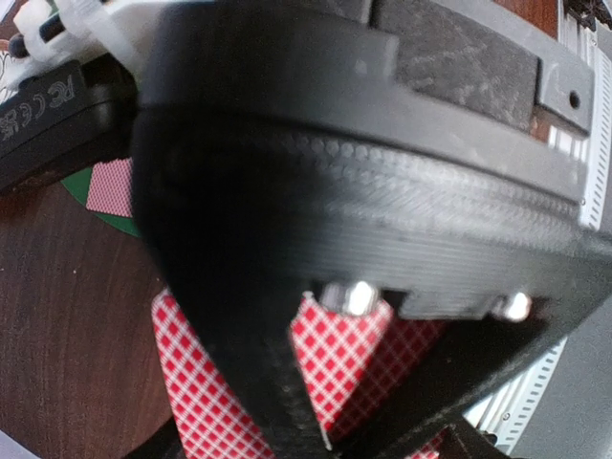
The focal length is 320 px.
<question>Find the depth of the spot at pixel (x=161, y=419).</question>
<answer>25.7 cm</answer>
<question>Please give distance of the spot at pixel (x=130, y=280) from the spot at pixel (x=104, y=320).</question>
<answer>5.1 cm</answer>
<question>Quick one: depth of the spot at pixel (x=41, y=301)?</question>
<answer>23.9 cm</answer>
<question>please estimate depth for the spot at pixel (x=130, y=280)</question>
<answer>25.1 cm</answer>
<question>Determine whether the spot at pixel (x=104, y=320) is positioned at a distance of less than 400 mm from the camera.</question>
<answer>yes</answer>
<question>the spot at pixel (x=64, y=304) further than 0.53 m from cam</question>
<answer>no</answer>
